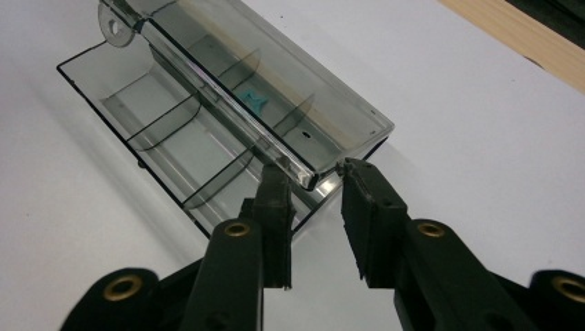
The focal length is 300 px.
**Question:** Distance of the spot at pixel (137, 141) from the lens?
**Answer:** 204 millimeters from the camera.

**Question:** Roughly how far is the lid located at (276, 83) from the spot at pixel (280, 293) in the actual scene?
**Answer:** Estimated: 162 millimeters.

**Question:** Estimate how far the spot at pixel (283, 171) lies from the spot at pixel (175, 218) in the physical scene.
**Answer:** ~134 millimeters

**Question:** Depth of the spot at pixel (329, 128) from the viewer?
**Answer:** Roughly 237 millimeters from the viewpoint.

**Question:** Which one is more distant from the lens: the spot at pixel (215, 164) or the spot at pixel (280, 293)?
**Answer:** Farther: the spot at pixel (215, 164)

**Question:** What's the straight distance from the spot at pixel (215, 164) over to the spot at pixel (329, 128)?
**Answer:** 91 millimeters or so.

